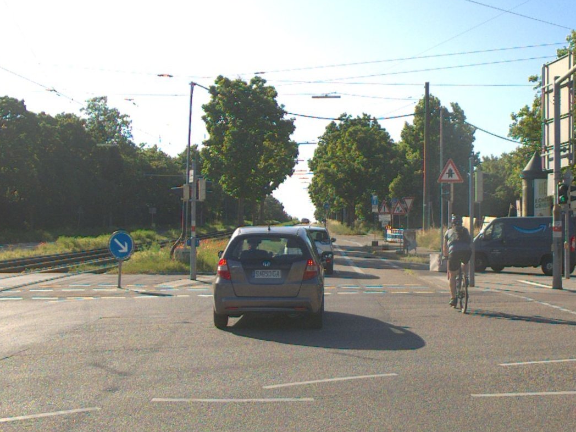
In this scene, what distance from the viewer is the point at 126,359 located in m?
10.0

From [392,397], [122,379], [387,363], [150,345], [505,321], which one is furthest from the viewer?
[505,321]

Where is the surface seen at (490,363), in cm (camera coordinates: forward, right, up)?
(948, 219, -152)

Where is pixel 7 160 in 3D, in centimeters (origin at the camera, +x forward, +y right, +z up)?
(7744, -2396, 456)

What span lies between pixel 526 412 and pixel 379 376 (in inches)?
74.9

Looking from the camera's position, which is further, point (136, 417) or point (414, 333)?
point (414, 333)

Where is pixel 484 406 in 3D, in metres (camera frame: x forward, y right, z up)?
(7.29, 1.63, -1.51)

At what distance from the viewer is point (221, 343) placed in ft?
37.3

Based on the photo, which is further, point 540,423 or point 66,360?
point 66,360

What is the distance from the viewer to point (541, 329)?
1300 cm

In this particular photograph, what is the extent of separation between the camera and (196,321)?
543 inches

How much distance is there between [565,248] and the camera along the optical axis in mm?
30494

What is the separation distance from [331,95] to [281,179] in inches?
489

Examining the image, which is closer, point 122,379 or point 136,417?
point 136,417

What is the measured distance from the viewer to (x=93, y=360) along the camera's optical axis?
32.5ft

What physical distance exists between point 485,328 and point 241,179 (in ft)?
123

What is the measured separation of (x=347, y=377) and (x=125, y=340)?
13.2 feet

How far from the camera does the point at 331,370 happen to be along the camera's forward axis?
9.05 meters

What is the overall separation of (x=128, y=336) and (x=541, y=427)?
6714mm

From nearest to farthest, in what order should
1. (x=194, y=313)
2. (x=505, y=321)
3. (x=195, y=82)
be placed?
1. (x=505, y=321)
2. (x=194, y=313)
3. (x=195, y=82)

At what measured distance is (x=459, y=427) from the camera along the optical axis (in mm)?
6554

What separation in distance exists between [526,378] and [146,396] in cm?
364

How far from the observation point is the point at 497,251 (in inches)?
1389
